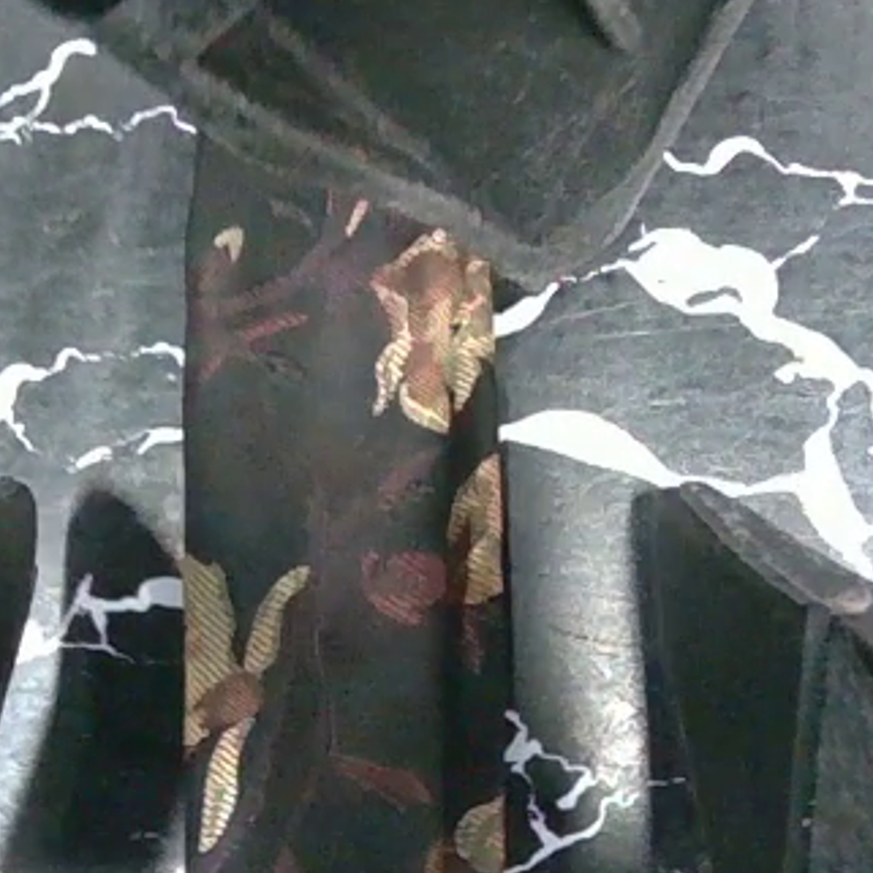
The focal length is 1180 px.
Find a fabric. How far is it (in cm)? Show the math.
Pixel: (344, 572)
Edges: (183, 575), (504, 575)
Apparent span = 504 - 183 = 321 px
True span ≈ 4.0 cm
Distance from the camera = focal length · true span / apparent span = 1180 · 4.0 / 321 = 14.7 cm
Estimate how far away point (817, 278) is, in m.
0.16
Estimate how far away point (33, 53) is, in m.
0.18
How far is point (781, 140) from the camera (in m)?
0.17
